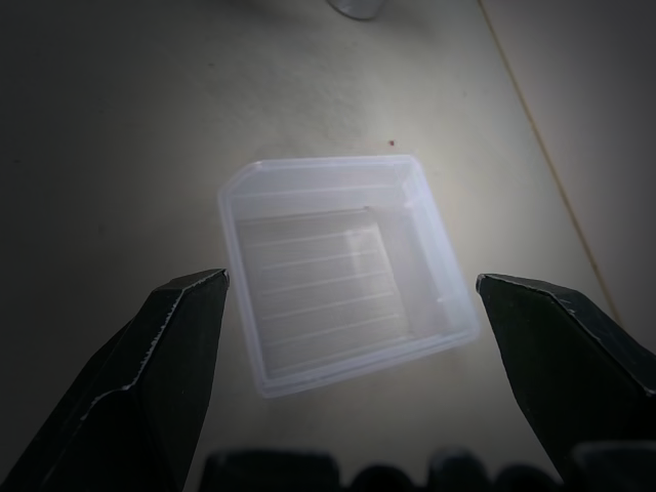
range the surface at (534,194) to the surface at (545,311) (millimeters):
288
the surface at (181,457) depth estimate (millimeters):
71
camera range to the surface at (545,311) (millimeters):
76
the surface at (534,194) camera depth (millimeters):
327
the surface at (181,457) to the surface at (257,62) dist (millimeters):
264
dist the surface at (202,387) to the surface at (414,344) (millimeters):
156
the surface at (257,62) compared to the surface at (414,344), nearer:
surface at (414,344)
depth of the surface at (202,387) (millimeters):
83
